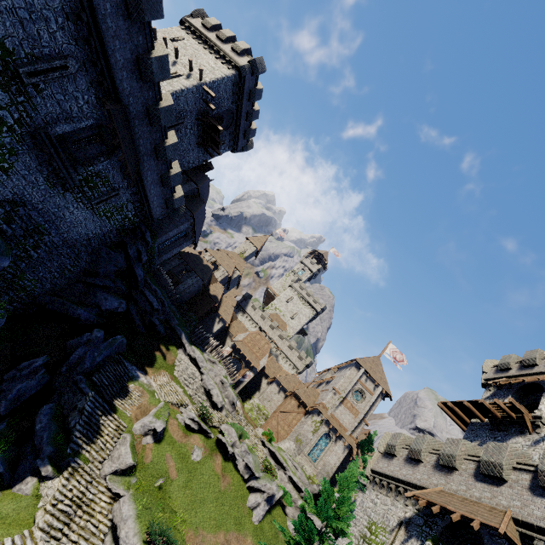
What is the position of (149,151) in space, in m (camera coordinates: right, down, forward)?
(-9.42, -9.29, 20.86)

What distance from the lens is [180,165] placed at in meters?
32.8

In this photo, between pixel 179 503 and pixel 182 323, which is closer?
pixel 179 503

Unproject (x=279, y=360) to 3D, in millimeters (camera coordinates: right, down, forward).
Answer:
(1561, 19002, 58750)

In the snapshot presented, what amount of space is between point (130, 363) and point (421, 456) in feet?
84.8

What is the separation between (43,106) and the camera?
1456cm

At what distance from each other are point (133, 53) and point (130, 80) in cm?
143

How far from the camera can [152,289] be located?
30.4 m

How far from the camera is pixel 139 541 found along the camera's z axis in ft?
47.6

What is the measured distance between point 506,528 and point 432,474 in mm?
6260

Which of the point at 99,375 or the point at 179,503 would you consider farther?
the point at 99,375

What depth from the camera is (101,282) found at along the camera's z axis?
2600 centimetres

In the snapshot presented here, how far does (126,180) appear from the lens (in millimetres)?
21859

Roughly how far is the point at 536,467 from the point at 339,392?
2598 centimetres

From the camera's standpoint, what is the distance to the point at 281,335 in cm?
6044

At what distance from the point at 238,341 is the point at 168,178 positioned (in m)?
27.9

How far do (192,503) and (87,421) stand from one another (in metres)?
9.92

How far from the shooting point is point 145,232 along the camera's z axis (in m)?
26.8

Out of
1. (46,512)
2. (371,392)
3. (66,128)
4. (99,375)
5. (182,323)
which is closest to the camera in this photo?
(46,512)

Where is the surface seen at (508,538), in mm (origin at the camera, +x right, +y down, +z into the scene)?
(9905, 11154, 11422)

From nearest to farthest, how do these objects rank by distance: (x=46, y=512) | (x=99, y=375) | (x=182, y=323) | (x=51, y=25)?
1. (x=51, y=25)
2. (x=46, y=512)
3. (x=99, y=375)
4. (x=182, y=323)

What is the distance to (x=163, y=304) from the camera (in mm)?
31812

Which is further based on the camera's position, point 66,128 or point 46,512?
point 66,128
